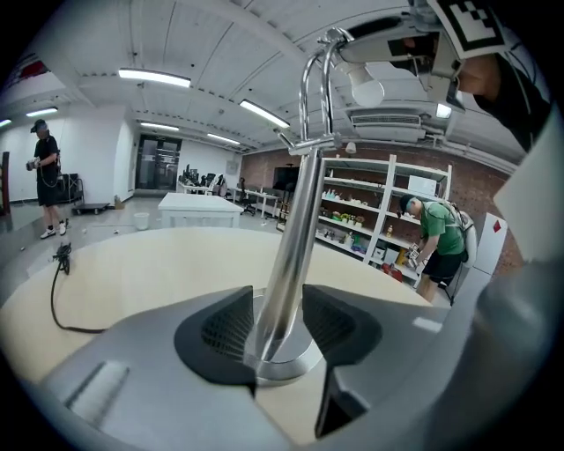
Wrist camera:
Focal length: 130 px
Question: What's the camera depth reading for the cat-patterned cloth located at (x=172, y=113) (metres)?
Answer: I don't see a cat-patterned cloth.

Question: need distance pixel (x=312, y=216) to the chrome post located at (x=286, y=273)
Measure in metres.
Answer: About 0.05 m, straight-line.

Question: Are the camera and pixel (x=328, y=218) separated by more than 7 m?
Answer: no

